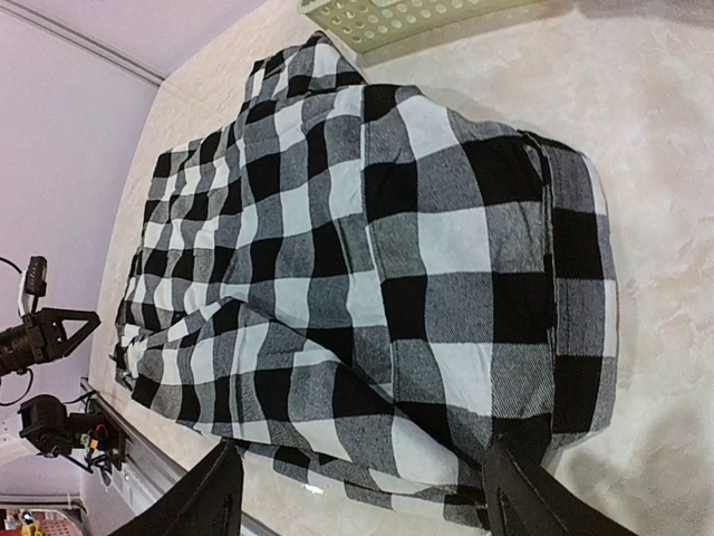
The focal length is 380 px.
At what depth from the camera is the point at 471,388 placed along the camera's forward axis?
186 millimetres

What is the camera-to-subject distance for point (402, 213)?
22.6 centimetres

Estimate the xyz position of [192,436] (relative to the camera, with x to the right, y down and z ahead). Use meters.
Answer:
(-0.182, 0.185, 0.362)

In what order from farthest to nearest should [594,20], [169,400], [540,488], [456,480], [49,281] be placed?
[49,281]
[169,400]
[594,20]
[456,480]
[540,488]

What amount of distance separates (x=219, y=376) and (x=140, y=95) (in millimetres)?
806

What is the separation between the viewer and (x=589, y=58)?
204 mm

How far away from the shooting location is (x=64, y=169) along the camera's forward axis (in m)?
0.627

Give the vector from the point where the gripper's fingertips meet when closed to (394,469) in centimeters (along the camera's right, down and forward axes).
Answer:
(1.8, 5.9, 9.5)

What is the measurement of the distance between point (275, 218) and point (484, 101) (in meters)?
0.204

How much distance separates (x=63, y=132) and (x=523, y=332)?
2.978 ft

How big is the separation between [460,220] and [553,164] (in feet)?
0.206

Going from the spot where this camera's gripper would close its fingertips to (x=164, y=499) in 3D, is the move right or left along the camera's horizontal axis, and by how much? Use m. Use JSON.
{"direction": "left", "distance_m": 0.041}

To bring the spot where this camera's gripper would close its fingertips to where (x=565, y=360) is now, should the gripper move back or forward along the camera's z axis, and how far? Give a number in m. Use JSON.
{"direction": "forward", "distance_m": 0.067}

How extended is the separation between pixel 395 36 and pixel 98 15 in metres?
0.707

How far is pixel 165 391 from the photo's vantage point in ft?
1.218

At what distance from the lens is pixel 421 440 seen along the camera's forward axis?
0.608 feet

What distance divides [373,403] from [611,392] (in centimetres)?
13.2

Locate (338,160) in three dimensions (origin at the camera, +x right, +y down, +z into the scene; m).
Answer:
(-0.014, -0.075, 0.261)

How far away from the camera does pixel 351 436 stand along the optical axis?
0.208 m

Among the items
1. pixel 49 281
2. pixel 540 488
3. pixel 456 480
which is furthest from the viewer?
pixel 49 281

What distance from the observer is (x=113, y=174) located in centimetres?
72.3

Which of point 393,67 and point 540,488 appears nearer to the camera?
point 540,488

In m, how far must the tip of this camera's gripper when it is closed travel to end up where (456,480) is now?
0.098

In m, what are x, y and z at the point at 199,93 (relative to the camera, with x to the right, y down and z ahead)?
(-0.277, -0.301, 0.575)

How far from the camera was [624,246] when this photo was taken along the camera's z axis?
0.176 metres

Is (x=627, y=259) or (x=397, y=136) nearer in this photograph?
(x=627, y=259)
